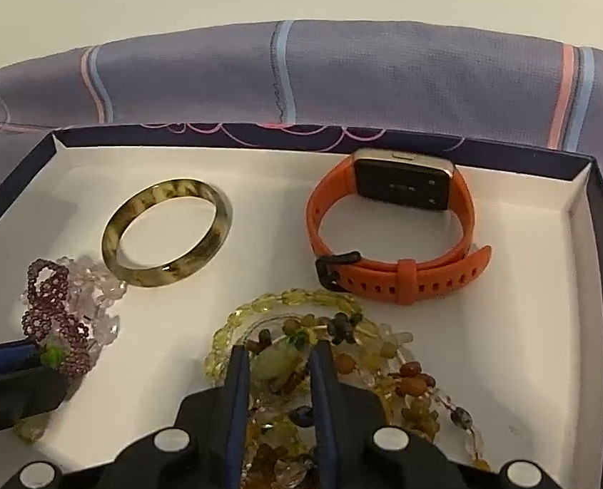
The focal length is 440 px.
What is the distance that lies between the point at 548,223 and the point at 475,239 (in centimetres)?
3.6

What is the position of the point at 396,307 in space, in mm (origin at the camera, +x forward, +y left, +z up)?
(154, -34, -23)

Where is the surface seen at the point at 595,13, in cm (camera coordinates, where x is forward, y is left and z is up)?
(17.0, -15.9, 12.3)

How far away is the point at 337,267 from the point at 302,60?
148mm

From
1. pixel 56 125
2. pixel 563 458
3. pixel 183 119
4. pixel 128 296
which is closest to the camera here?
pixel 563 458

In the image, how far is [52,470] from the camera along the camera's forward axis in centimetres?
6.4

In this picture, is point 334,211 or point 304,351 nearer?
point 304,351

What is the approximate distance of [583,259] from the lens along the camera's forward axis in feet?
0.48

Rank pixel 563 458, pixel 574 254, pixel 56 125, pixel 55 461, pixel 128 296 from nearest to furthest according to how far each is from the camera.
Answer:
pixel 563 458 → pixel 55 461 → pixel 574 254 → pixel 128 296 → pixel 56 125

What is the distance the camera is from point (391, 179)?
178 mm

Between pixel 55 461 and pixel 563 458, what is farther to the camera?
pixel 55 461

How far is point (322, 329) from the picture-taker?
0.469 feet

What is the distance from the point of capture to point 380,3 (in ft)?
0.72

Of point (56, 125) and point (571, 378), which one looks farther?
point (56, 125)

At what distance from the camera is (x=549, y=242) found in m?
0.16

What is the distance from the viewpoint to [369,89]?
0.782 feet

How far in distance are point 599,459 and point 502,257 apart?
8.8 centimetres

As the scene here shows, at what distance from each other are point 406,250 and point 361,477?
0.359 feet

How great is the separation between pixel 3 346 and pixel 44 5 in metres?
0.31

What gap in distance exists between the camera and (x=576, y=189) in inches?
6.23

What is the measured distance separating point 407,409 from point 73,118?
361mm

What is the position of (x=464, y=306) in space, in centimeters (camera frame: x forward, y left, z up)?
(15.0, -5.9, -2.2)

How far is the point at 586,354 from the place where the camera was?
0.12 meters
